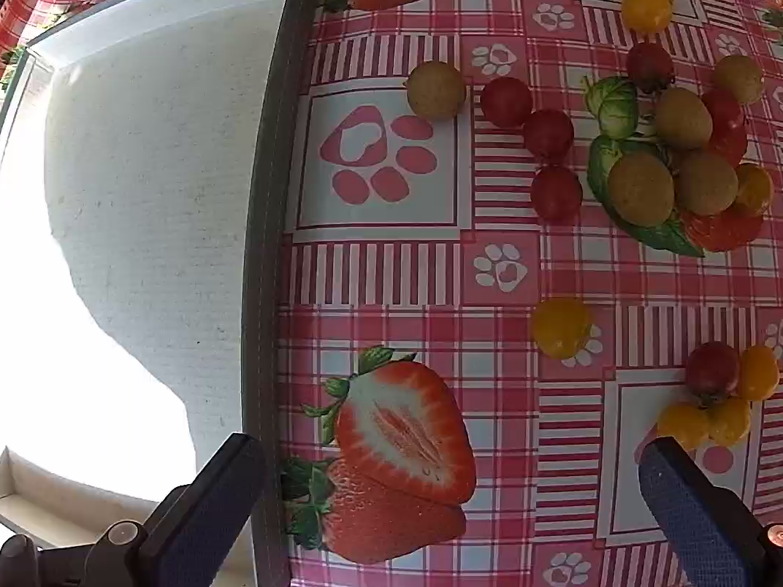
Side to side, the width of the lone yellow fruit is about 0.02 m.
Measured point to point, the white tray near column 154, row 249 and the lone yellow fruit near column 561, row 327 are 0.18 m apart.
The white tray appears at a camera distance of 0.17 m.
